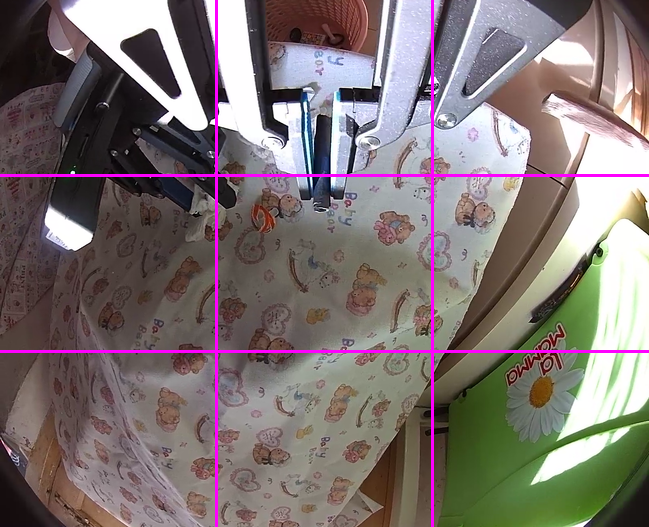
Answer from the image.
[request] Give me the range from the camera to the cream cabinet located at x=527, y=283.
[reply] It's 19.9 cm away.
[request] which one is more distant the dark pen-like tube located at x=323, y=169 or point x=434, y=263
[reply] Point x=434, y=263 is the more distant one.
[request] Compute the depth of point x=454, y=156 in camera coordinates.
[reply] Maybe 16.4 cm.
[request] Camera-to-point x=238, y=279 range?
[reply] I'd estimate 21.6 cm.
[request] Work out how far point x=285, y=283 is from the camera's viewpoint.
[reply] The depth is 21.5 cm.
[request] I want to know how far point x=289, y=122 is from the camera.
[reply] It's about 7.2 cm away.
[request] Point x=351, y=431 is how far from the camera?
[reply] Around 21.9 cm.
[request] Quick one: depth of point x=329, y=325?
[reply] Approximately 19.0 cm.
